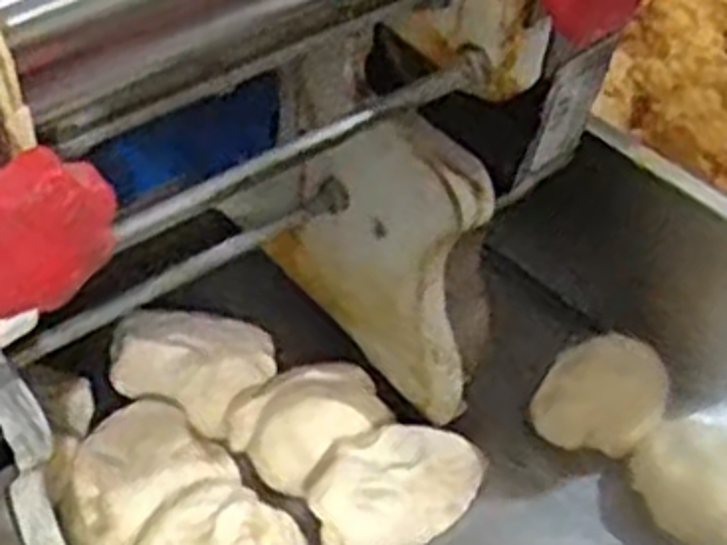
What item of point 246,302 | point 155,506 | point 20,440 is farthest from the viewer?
point 246,302

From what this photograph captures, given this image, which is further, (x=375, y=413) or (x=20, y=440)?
(x=375, y=413)

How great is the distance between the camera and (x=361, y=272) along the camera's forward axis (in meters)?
0.61

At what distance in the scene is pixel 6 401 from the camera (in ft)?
1.38

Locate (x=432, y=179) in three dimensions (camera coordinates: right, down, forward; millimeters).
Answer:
(30, -41, 532)

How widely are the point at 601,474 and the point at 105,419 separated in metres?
0.26

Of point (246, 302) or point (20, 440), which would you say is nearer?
point (20, 440)

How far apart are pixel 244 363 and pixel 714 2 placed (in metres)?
0.35

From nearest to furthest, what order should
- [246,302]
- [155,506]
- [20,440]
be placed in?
[20,440]
[155,506]
[246,302]

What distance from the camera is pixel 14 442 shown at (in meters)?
0.42

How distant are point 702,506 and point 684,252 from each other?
149 millimetres

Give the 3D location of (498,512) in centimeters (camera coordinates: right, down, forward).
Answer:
(6.8, 12.2, 61.5)

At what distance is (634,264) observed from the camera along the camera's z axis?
2.333ft

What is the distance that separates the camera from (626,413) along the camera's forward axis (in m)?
0.64

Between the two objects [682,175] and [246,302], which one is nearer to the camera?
[682,175]

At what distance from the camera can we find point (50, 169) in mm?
292

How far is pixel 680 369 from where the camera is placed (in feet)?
2.41

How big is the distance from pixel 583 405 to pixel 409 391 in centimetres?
9.3

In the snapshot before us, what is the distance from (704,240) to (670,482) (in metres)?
0.14

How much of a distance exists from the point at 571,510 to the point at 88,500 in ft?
0.80

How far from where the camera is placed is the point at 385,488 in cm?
57.9

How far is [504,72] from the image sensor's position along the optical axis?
17.96 inches

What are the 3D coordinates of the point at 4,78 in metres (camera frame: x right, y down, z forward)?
(-0.092, -0.050, 0.305)
